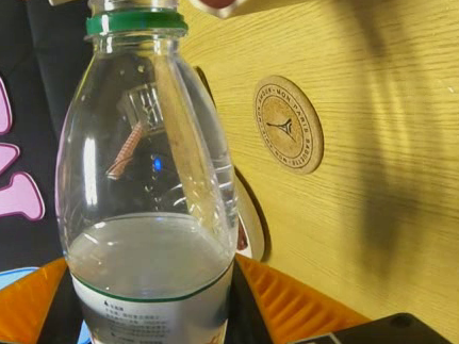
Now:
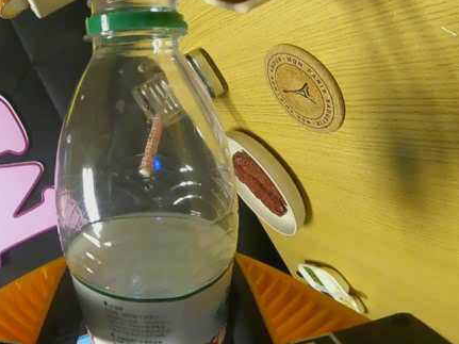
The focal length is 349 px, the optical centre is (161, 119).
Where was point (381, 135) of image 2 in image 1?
[353, 186]
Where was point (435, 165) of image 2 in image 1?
[401, 225]
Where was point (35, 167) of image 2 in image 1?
[12, 150]
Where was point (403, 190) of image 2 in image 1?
[364, 245]
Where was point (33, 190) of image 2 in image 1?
[5, 171]
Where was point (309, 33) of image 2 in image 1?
[303, 68]
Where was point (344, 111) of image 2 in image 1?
[322, 154]
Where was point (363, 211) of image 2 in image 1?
[317, 260]
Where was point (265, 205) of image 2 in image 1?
hidden
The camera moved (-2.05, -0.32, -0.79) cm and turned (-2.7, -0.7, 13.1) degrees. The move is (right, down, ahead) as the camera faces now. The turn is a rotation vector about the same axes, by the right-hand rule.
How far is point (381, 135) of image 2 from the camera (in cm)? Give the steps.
Match in image 1: (353, 186)
Lens distortion: too large to triangulate
Depth ≈ 23.4 cm
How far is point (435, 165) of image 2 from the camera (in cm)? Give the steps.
Match in image 1: (401, 225)
Lens distortion: too large to triangulate
Depth ≈ 19.1 cm
